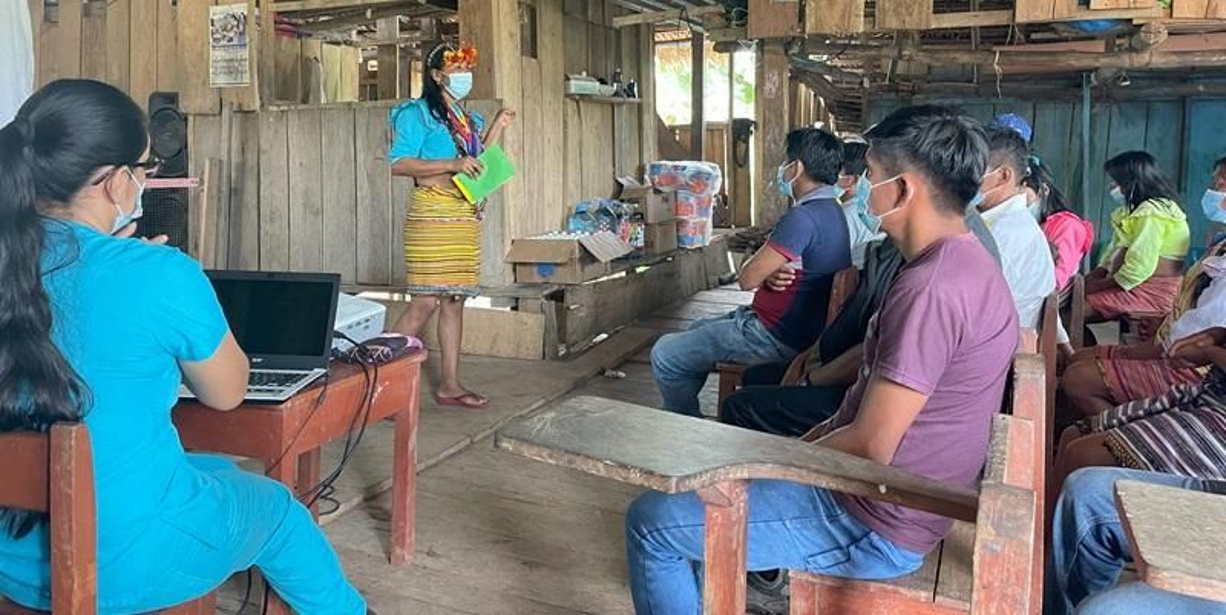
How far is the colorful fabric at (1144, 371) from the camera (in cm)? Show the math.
Endpoints: (1108, 390), (1205, 368)
Actual size ≈ 33.4 cm
Apparent size = √((1205 − 1108)² + (390 − 368)²) = 99 px
Focal length ≈ 1000 px
Depth = focal length × actual size / apparent size = 1000 × 33.4 / 99 = 337.4 cm
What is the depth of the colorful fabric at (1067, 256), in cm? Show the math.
Endpoints: (1050, 215), (1068, 286)
Actual size ≈ 32.1 cm
Apparent size = √((1068 − 1050)² + (286 − 215)²) = 73 px
Depth = focal length × actual size / apparent size = 1000 × 32.1 / 73 = 439.7 cm
